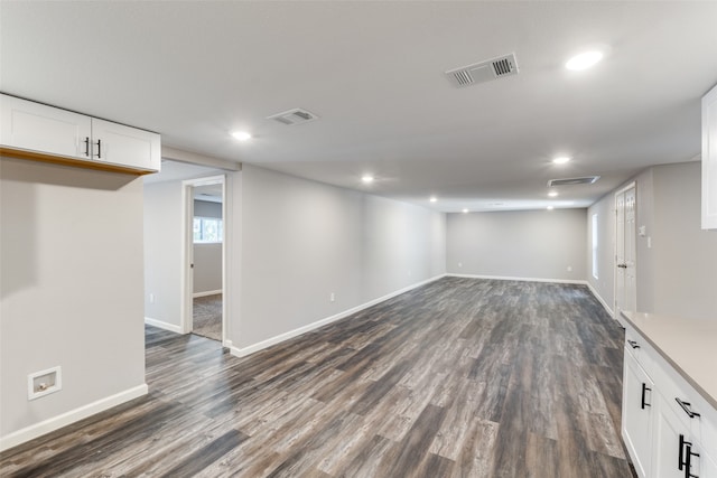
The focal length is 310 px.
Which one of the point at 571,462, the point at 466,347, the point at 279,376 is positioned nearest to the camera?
the point at 571,462

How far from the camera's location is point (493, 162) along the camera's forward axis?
364 centimetres

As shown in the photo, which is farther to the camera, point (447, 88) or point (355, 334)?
point (355, 334)

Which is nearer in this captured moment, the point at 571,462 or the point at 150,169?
the point at 571,462

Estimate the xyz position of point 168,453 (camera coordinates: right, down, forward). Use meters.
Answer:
(-1.28, 1.45, 2.11)

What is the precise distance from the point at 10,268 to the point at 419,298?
6.43 meters

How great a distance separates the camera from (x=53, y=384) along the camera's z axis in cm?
237

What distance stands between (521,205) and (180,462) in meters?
8.65

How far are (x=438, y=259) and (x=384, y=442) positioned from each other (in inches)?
335

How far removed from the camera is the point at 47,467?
1.99 m

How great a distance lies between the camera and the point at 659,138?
2.73 metres

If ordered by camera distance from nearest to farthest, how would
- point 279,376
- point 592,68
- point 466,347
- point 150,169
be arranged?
point 592,68, point 150,169, point 279,376, point 466,347

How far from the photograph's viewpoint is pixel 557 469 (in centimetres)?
197

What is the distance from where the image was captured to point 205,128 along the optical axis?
255cm

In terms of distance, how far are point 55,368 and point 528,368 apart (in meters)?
4.33

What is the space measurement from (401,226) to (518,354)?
442 centimetres

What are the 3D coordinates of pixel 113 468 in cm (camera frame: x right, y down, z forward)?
(-154, 145, 197)

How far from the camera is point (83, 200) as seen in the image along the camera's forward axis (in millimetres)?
2506

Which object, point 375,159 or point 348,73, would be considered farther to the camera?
point 375,159

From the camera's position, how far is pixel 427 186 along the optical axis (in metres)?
5.40

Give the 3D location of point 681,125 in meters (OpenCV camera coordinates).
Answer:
(2.50, -0.88, 2.42)

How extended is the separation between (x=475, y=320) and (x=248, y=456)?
4.29 m

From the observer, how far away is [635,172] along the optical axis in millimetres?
4211
